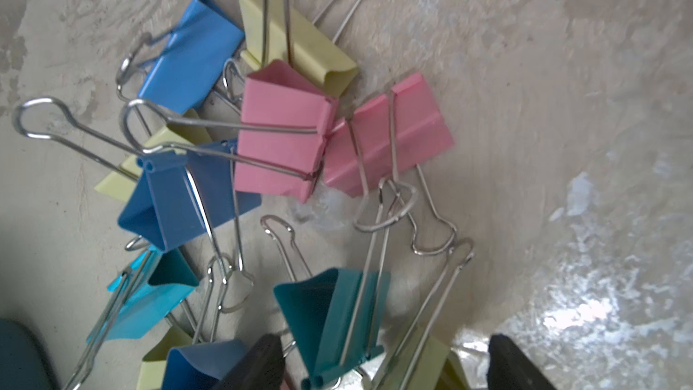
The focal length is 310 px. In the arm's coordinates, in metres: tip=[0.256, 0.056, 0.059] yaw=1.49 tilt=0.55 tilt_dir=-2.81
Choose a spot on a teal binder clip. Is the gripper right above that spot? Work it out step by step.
Teal binder clip: at (332, 324)
Spot straight below the gripper: (412, 301)
Offset right in the picture ~ -0.018 m
Offset up in the picture ~ 0.007 m (measured in the arm's xy plane; from this camera angle, the point appears below the landing spot)
Picture right, in the arm's axes = (cos(yaw), sin(yaw)) = (cos(1.49), sin(1.49)) = (0.081, 0.997)
Picture up, in the arm's axes = (-sin(yaw), cos(yaw)) = (-0.997, 0.081)
Move = offset right * picture right + offset up * picture up = -0.018 * (0.081, 0.997) + 0.007 * (-0.997, 0.081) = (-0.008, -0.017) m
New position = tip + move = (0.256, 0.056) + (-0.008, -0.017) = (0.248, 0.039) m
Distance to move = sqrt((-0.008)**2 + (-0.017)**2) = 0.019 m
Lined up (within 0.02 m)? 0.019 < 0.02, so yes
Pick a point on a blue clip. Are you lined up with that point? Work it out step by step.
Blue clip: at (205, 39)
Spot straight below the gripper: (412, 301)
Offset right in the picture ~ -0.095 m
Offset up in the picture ~ 0.113 m
Picture right, in the arm's axes = (cos(yaw), sin(yaw)) = (cos(1.49), sin(1.49)) = (0.081, 0.997)
Picture up, in the arm's axes = (-sin(yaw), cos(yaw)) = (-0.997, 0.081)
Move = offset right * picture right + offset up * picture up = -0.095 * (0.081, 0.997) + 0.113 * (-0.997, 0.081) = (-0.120, -0.086) m
New position = tip + move = (0.256, 0.056) + (-0.120, -0.086) = (0.136, -0.030) m
Distance to move = sqrt((-0.120)**2 + (-0.086)**2) = 0.148 m
Lined up (within 0.02 m)? 0.148 >= 0.02, so no
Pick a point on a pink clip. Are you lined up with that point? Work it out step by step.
Pink clip: at (422, 130)
Spot straight below the gripper: (412, 301)
Offset right in the picture ~ 0.009 m
Offset up in the picture ~ 0.067 m
Picture right, in the arm's axes = (cos(yaw), sin(yaw)) = (cos(1.49), sin(1.49)) = (0.081, 0.997)
Picture up, in the arm's axes = (-sin(yaw), cos(yaw)) = (-0.997, 0.081)
Move = offset right * picture right + offset up * picture up = 0.009 * (0.081, 0.997) + 0.067 * (-0.997, 0.081) = (-0.066, 0.014) m
New position = tip + move = (0.256, 0.056) + (-0.066, 0.014) = (0.190, 0.070) m
Distance to move = sqrt((-0.066)**2 + 0.014**2) = 0.067 m
Lined up (within 0.02 m)? 0.067 >= 0.02, so no
